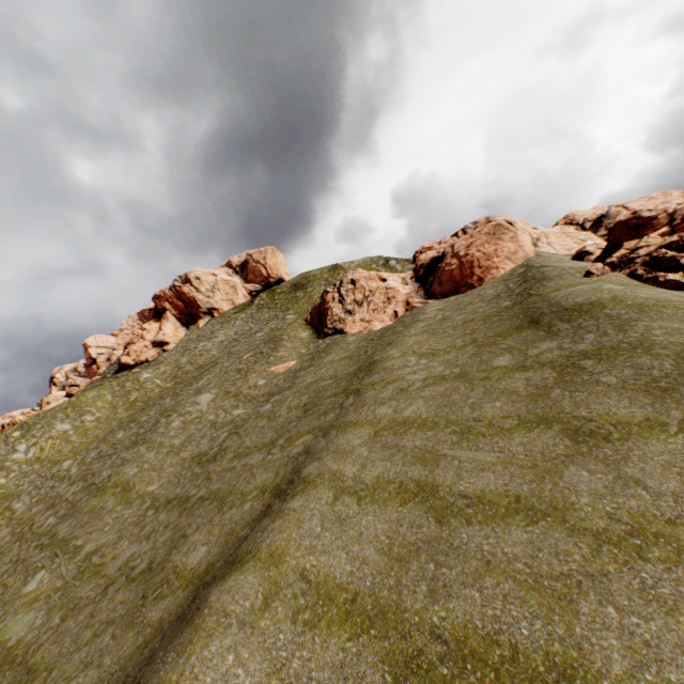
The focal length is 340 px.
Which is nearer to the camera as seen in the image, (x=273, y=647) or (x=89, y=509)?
(x=273, y=647)

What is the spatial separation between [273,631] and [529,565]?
17.2 ft

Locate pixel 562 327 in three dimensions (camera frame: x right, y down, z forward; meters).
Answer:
(9.15, -0.60, 14.18)

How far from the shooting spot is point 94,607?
1148cm

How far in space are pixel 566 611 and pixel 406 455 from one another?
555 cm

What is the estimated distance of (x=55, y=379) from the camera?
241 ft

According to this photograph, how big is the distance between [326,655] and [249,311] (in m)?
53.8

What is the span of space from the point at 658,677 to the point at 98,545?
1929cm

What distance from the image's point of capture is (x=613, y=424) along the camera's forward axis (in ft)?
30.1

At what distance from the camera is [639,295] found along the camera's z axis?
13.8 metres

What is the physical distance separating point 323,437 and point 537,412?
26.2 feet

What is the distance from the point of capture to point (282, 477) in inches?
512

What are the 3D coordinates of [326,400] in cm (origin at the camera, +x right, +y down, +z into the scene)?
(-83, 310, 1822)

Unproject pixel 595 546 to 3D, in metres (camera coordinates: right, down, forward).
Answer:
(4.86, 3.92, 6.55)

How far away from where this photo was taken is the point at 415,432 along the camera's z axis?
1197 centimetres

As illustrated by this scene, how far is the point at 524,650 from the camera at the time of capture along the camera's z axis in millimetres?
5434

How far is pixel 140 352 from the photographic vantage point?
59.3m

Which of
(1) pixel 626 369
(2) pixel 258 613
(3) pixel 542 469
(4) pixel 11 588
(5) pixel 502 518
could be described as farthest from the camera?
(4) pixel 11 588

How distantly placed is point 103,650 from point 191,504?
598 centimetres

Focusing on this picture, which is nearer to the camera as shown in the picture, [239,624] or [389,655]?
[389,655]

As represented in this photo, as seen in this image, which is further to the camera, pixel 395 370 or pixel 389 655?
pixel 395 370

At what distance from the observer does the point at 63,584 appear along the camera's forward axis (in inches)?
542

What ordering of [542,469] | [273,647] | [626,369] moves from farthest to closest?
[626,369], [542,469], [273,647]
